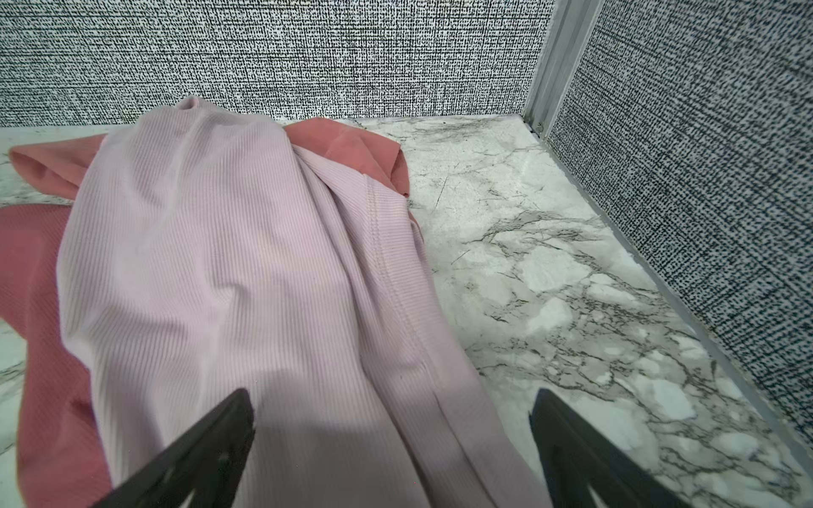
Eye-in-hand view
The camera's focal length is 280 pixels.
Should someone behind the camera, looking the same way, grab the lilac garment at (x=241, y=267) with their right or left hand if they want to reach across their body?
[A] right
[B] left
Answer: [A] right
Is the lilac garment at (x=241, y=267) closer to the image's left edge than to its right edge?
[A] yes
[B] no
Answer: [A] yes
